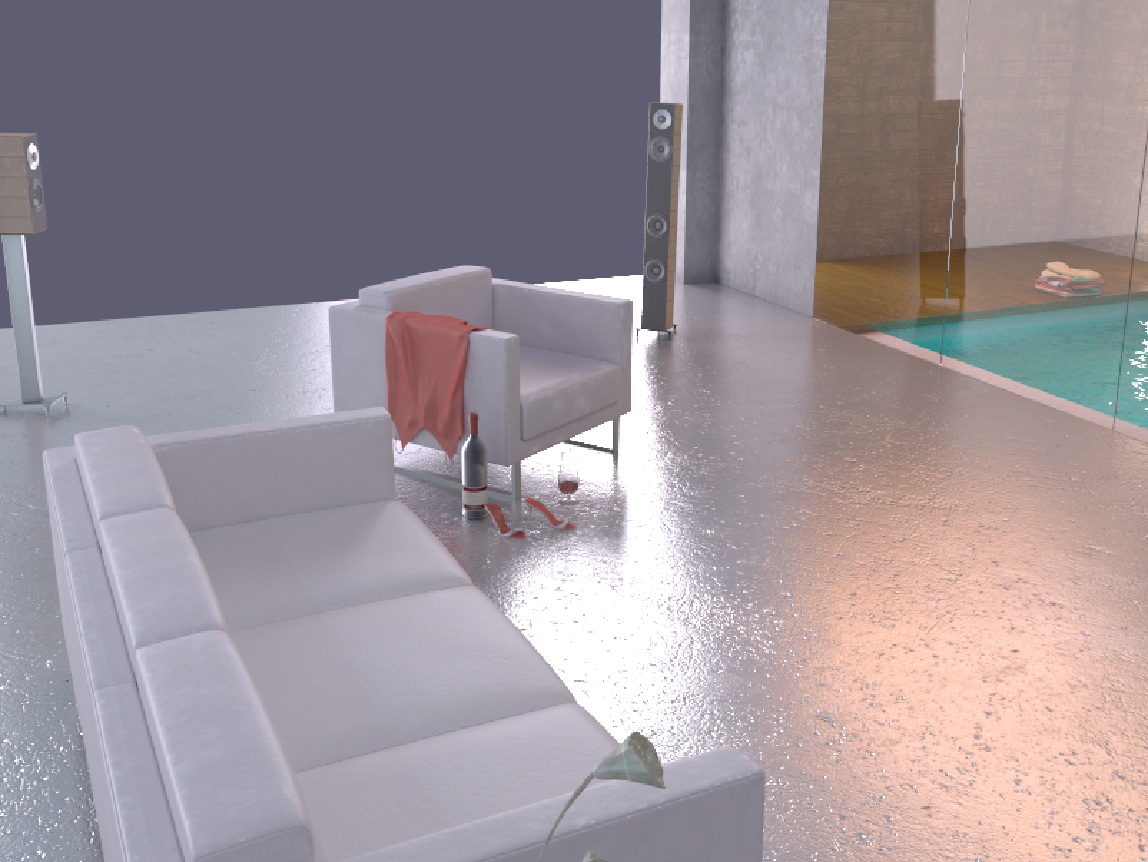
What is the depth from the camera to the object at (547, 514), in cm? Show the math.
Edges: (524, 498), (569, 529)
True size parallel to the image plane ≈ 22.1 cm
Apparent size = √((569 - 524)² + (529 - 498)²) = 55 px
Focal length ≈ 1270 px
Distance from the camera = focal length · true size / apparent size = 1270 · 22.1 / 55 = 510.3 cm
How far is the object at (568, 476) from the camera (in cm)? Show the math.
Edges: (568, 449), (568, 504)
True size parallel to the image plane ≈ 23.1 cm
Apparent size = 504 - 449 = 55 px
Distance from the camera = focal length · true size / apparent size = 1270 · 23.1 / 55 = 533.4 cm
